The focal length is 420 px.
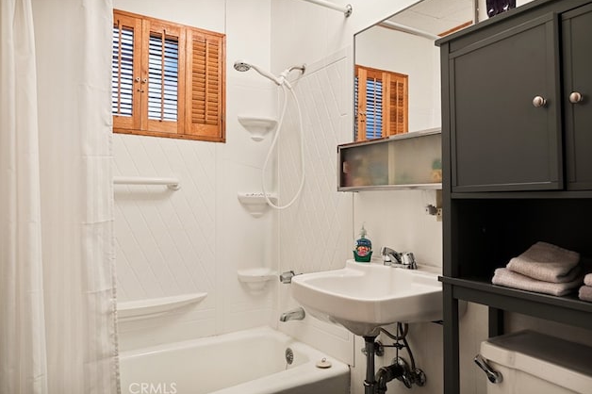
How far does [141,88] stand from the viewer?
2.45m

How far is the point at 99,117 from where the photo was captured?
4.50 ft

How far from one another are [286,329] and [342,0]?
1.96 metres

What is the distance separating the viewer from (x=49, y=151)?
1.32 m

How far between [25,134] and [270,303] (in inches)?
76.3

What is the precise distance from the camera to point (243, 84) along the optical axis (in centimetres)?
276

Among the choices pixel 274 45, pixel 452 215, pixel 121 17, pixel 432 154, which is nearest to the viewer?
pixel 452 215

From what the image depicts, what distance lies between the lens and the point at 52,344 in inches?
51.3

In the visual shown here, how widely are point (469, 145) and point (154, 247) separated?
1872mm

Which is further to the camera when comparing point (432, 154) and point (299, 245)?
point (299, 245)

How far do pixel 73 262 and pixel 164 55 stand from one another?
1596 mm

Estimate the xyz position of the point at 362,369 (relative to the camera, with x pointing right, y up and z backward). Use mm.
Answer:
(322, -837, -2049)

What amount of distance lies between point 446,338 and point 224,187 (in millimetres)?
1756

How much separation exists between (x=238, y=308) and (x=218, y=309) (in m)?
0.14

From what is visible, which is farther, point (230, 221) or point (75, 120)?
point (230, 221)

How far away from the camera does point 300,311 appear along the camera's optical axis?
2472 mm

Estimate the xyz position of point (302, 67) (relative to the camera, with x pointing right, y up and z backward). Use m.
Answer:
(0.04, 0.77, -2.51)

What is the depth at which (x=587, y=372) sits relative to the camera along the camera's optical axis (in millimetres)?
1022

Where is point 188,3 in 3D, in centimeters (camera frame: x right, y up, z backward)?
(-66, 119, -260)

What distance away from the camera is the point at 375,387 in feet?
5.54

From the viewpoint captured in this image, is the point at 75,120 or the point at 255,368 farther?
the point at 255,368

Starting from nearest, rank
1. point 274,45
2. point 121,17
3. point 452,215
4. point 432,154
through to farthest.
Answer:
point 452,215 → point 432,154 → point 121,17 → point 274,45

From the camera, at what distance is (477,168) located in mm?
1199
